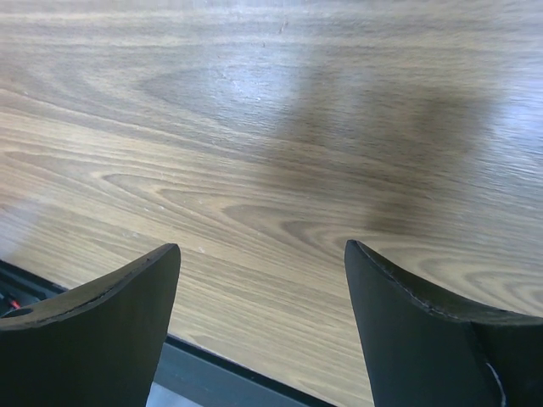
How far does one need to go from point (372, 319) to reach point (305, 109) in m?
0.082

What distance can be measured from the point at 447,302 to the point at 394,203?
7.1cm

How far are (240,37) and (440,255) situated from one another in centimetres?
12.6

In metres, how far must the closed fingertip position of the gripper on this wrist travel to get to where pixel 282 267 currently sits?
0.055

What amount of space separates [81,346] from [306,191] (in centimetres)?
11.1

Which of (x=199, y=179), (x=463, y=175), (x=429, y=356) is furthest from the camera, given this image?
(x=199, y=179)

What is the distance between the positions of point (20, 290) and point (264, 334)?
1.137ft

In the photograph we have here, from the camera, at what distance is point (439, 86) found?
0.364 ft

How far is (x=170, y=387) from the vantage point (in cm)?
42.7

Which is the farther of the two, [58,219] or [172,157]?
[58,219]

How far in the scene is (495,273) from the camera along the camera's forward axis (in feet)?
0.474

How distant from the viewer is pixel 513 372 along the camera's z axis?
1.96 inches

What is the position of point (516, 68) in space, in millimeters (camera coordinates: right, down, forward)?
(73, -42, 100)

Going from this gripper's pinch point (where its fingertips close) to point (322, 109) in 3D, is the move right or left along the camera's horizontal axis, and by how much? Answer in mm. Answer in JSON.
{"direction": "right", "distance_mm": 25}

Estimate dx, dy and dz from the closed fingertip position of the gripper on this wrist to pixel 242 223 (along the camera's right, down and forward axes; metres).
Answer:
(-0.012, -0.009, 0.041)

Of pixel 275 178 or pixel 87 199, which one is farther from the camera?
pixel 87 199

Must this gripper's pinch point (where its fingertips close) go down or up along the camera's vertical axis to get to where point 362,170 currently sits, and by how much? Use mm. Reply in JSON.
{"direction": "up", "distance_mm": 34}

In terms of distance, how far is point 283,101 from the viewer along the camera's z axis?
136 millimetres

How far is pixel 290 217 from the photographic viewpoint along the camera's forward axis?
0.173m

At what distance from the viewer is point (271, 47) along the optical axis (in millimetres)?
125

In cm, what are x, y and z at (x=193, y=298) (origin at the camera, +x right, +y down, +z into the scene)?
(-6.4, 7.4, 26.7)

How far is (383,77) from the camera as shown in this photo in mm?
116

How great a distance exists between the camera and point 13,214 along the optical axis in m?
0.312

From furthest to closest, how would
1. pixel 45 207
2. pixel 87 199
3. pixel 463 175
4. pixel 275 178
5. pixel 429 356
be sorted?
pixel 45 207
pixel 87 199
pixel 275 178
pixel 463 175
pixel 429 356

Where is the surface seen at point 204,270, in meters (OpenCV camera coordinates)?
(-0.048, 0.046, 0.236)

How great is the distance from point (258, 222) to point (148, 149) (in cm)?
7.3

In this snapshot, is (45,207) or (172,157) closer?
(172,157)
